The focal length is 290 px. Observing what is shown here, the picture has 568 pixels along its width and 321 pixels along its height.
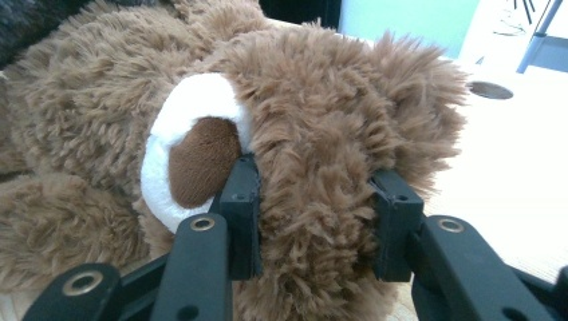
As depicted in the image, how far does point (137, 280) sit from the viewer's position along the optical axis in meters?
0.061

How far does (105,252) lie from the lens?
0.447ft

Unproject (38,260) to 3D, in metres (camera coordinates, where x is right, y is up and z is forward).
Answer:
(-0.108, -0.044, 0.127)

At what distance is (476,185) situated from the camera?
20.9 cm

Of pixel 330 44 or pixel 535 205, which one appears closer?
pixel 330 44

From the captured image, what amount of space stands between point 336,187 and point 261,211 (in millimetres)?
21

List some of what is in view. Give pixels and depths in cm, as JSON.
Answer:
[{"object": "white muzzle", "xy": [156, 166], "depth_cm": 9.7}]

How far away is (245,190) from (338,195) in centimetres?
2.4

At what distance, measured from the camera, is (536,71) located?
4.653ft

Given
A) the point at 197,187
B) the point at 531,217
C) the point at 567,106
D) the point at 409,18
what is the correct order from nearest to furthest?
the point at 197,187 < the point at 531,217 < the point at 567,106 < the point at 409,18

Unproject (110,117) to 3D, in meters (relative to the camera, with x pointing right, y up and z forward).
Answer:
(-0.087, 0.023, 0.147)

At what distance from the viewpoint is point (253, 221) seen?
0.237 ft

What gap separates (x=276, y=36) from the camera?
94 mm

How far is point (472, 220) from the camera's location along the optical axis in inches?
7.21

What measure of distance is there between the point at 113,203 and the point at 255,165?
0.335 feet

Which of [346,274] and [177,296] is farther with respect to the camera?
[346,274]

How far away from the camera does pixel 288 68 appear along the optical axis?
8.9 cm

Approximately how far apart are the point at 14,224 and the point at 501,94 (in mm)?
433
